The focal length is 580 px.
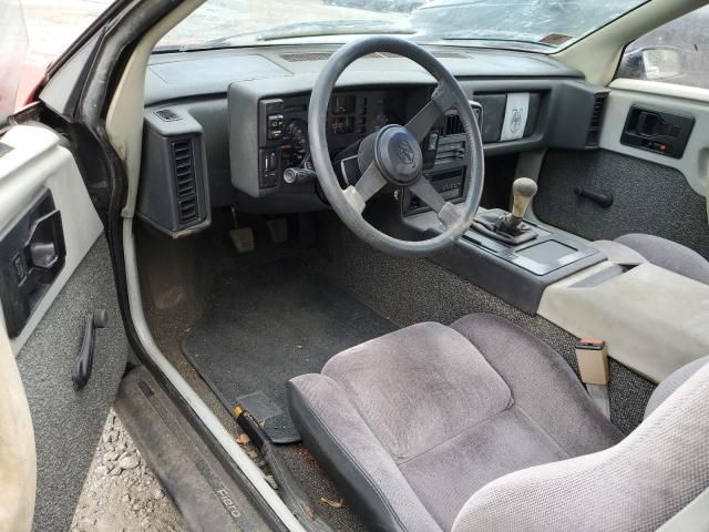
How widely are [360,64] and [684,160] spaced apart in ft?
4.13

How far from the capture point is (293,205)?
1854mm

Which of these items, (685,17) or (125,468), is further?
(685,17)

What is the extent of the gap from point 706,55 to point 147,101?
196cm

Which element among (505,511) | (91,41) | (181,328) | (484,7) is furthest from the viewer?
(484,7)

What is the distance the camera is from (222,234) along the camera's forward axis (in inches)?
86.9

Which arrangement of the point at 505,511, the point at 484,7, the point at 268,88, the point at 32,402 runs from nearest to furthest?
the point at 505,511, the point at 32,402, the point at 268,88, the point at 484,7

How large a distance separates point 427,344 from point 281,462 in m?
0.46

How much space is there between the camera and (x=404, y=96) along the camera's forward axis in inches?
67.4

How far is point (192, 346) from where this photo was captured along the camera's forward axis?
187 centimetres

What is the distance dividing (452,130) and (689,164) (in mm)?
970

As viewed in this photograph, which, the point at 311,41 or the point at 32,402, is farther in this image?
the point at 311,41

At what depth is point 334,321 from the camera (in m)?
2.07

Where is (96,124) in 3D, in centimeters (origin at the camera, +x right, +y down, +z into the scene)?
(-54, -30, 121)

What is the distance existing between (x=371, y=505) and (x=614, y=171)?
6.15 ft

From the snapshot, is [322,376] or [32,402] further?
[322,376]

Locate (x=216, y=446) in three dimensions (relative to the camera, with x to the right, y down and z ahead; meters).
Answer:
(-0.32, 0.42, 1.33)

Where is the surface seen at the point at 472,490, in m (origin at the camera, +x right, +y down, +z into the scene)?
(0.22, 0.42, 1.07)

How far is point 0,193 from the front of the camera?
86cm

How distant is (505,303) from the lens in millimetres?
1513

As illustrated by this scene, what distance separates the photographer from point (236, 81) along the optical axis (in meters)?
1.56

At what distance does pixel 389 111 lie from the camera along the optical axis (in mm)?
1700

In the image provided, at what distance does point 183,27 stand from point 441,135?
2.65ft
